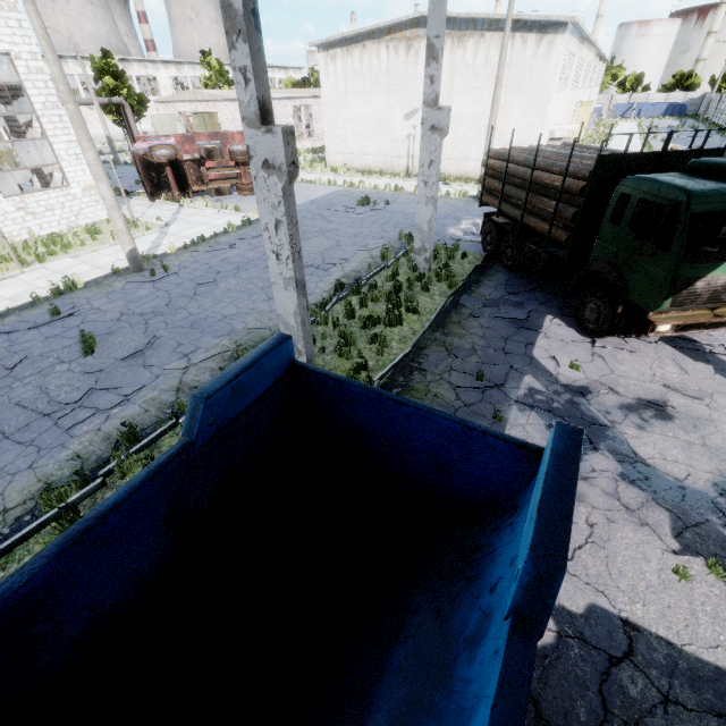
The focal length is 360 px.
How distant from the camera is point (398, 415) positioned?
3387mm

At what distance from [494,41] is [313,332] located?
2306cm

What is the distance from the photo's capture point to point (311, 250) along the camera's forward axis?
49.8 ft

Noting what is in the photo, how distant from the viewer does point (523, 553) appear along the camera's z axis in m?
2.06

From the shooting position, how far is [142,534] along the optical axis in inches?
108

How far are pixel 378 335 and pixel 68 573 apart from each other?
295 inches

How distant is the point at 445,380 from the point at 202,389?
6.05 m

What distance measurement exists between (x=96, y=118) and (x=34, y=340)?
60.8 m

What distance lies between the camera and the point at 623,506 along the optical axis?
5.63m

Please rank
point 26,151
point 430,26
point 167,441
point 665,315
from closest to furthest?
point 167,441
point 665,315
point 430,26
point 26,151

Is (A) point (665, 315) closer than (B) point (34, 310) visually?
Yes

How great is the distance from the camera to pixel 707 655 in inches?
162

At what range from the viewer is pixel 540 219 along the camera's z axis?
10.5 m

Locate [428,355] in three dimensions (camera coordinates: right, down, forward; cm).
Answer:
(161, -18, 895)

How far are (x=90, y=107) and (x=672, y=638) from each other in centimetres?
7308

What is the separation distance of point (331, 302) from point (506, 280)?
594cm

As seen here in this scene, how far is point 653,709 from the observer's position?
12.5ft

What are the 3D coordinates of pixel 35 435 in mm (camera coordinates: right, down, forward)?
(-6431, 1415, 7133)

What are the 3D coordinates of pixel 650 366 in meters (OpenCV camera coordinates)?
(6.60, 0.09, 8.33)

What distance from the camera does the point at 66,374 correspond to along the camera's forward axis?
28.5ft

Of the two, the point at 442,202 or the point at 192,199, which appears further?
the point at 192,199

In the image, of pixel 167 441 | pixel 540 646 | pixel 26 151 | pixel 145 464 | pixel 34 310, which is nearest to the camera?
pixel 540 646

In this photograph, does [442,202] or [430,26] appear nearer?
[430,26]
